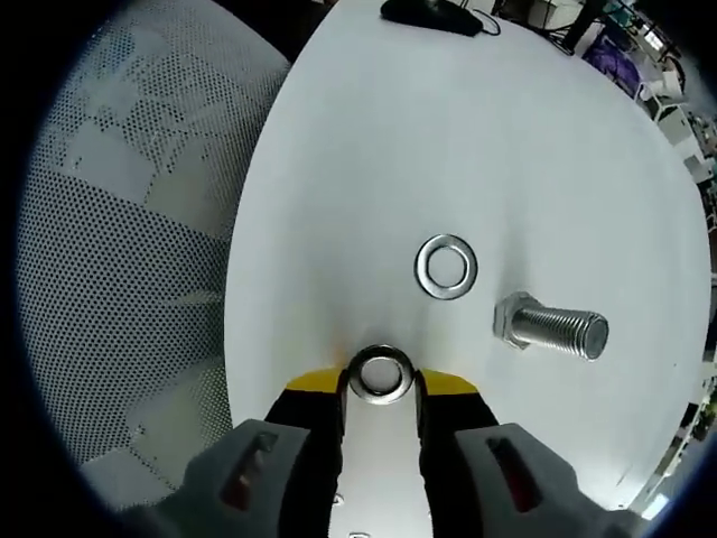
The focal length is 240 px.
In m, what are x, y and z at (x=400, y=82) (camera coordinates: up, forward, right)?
(0.145, 0.143, 0.021)

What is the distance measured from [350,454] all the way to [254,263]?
0.463 ft

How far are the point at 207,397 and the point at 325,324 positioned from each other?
0.437 ft

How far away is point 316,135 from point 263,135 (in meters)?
0.04

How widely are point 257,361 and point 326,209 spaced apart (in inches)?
4.15

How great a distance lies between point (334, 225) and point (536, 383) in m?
0.17

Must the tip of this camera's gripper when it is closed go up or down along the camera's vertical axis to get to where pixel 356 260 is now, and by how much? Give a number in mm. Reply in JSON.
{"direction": "up", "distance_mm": 59}

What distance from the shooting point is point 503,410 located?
0.395 feet

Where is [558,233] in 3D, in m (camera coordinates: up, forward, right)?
(0.024, 0.129, 0.131)

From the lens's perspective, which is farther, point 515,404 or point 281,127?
point 281,127

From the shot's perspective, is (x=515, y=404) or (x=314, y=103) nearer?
(x=515, y=404)

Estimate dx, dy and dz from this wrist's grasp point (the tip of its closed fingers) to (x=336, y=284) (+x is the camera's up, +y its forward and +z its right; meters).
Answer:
(0.046, 0.004, -0.032)

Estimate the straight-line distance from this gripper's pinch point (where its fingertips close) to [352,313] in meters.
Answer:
0.04

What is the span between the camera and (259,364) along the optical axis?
129 millimetres

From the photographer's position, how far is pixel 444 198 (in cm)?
13.3

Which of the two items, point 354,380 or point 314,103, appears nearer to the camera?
point 354,380

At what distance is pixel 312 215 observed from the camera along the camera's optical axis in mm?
135

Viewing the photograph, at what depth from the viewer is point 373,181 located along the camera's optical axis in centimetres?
13.6

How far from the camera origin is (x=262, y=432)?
0.05 m

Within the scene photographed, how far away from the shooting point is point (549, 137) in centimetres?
13.5

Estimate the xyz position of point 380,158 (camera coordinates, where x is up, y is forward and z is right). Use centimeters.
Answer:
(6.8, 13.7, 0.4)

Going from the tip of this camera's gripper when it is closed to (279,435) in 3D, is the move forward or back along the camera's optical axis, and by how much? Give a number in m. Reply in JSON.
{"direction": "back", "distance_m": 0.077}

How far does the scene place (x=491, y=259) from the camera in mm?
129

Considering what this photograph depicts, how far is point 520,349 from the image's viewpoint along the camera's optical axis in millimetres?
120

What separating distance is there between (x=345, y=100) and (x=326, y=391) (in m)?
0.18
